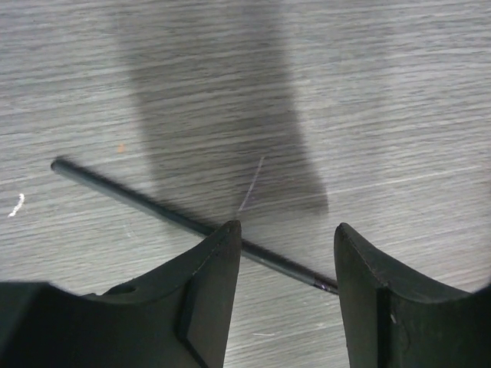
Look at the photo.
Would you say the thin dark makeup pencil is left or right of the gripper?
Left
